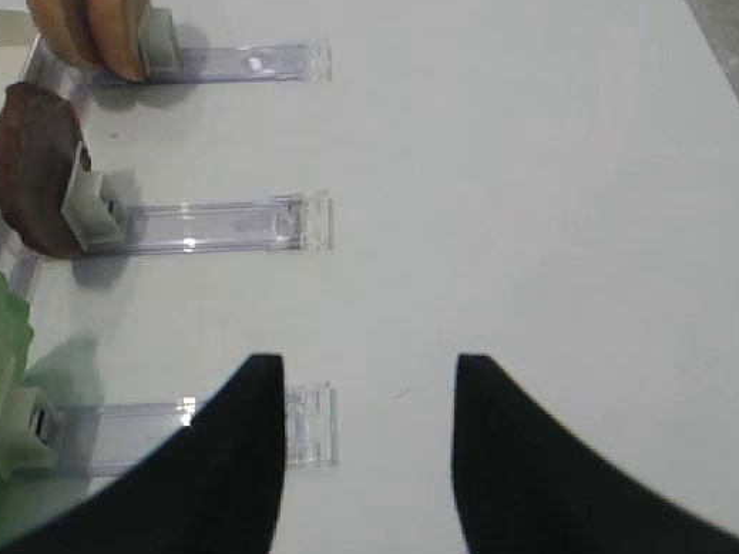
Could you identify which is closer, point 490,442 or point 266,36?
point 490,442

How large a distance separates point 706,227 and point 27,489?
36.1 centimetres

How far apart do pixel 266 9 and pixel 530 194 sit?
0.802 ft

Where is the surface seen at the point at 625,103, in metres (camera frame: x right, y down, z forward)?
(0.166, -0.113, 0.449)

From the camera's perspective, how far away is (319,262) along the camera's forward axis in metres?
0.364

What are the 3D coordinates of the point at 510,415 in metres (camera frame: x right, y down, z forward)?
(0.019, 0.019, 0.096)

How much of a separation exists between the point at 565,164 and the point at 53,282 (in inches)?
11.51

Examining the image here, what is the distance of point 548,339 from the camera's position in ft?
1.121

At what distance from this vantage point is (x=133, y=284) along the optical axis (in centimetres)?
35.3

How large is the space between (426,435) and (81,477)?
0.147 metres

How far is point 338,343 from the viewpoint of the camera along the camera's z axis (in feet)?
1.099

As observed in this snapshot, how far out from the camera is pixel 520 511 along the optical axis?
0.273ft

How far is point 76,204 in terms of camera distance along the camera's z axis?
1.084 feet

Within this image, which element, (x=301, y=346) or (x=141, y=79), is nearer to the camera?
(x=301, y=346)

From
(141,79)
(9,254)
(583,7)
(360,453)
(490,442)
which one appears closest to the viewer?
(490,442)

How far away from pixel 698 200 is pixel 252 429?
14.85 inches

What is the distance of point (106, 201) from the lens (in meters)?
0.344

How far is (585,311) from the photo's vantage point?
35.3 centimetres

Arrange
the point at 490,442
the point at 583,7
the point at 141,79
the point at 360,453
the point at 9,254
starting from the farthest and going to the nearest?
the point at 583,7, the point at 141,79, the point at 9,254, the point at 360,453, the point at 490,442

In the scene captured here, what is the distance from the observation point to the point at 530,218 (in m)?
0.388

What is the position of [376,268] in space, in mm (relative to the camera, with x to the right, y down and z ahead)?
(4, -4, 363)

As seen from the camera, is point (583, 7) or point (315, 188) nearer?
point (315, 188)

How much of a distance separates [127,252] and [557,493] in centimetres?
32.4
